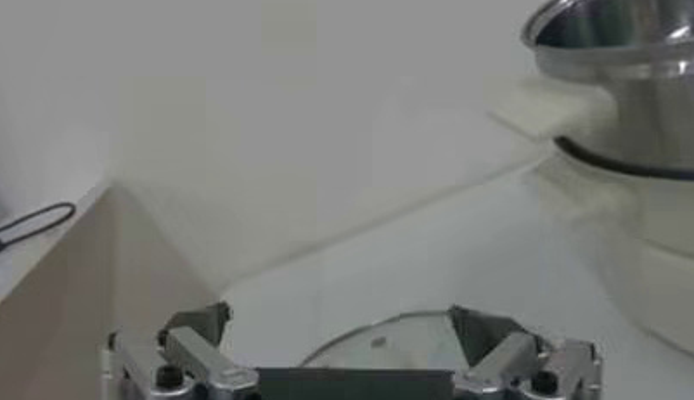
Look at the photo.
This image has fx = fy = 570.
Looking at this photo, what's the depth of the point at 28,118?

0.662 m.

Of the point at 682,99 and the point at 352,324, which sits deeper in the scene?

The point at 352,324.

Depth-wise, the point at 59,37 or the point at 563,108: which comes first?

The point at 563,108.

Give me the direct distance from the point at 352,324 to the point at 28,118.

0.457 m.

